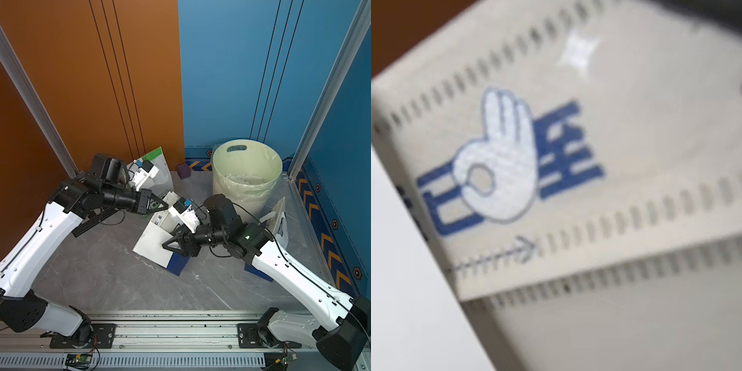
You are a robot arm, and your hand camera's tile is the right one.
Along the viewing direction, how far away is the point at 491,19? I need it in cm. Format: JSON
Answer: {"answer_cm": 6.6}
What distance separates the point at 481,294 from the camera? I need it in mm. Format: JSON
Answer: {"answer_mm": 73}
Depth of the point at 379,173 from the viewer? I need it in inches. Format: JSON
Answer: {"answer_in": 2.9}
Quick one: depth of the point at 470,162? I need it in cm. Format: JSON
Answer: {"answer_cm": 7.1}
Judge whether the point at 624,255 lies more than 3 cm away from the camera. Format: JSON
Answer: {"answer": true}
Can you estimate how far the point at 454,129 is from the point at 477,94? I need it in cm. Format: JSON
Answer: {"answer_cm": 0.6}
